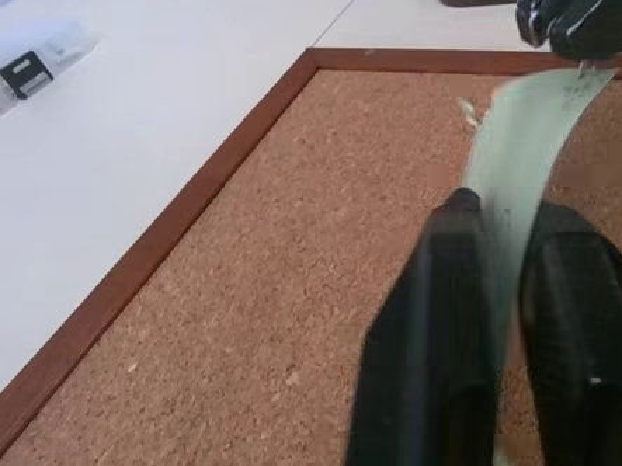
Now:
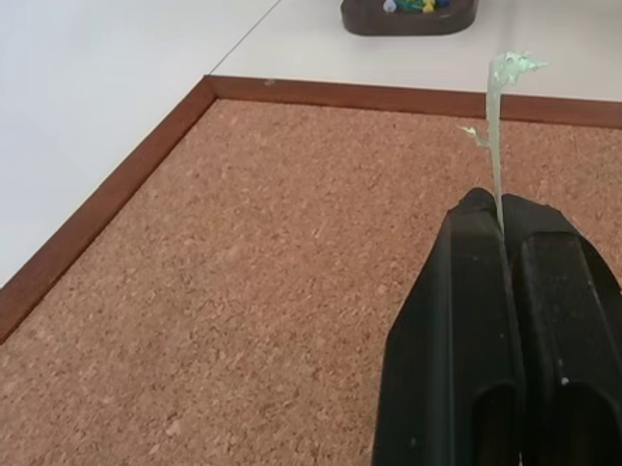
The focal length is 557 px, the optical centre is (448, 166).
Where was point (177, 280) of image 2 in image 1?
[289, 239]
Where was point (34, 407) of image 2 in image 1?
[165, 353]
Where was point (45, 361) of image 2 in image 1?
[173, 312]
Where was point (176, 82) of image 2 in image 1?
[279, 57]
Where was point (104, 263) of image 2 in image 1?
[221, 223]
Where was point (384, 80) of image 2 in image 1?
[483, 47]
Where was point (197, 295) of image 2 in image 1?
[309, 253]
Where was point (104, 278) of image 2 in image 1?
[221, 237]
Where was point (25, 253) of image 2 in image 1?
[150, 216]
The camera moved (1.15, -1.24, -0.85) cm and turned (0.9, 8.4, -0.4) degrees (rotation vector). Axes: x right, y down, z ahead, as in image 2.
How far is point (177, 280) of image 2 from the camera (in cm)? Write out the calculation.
In image 1: (289, 239)
Lens distortion: small
Corrected for the turn = (289, 239) rotated by (-0.9, -8.4, 0.4) degrees = (195, 251)
Parallax in y = 251 − 280 = -29 px
Pixels from centre = 251 − 166 = 85 px
Depth = (focal length × move down − pixels from centre × move ahead) ÷ parallax = (557 × (-1.24) − 85 × (-0.85)) ÷ (-29) = (-690.68 − (-72.25)) ÷ (-29) = -618.43 ÷ (-29) = 21.3 cm
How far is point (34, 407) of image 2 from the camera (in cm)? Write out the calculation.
In image 1: (165, 353)
Lens distortion: too large to triangulate
Depth ≈ 17.2 cm
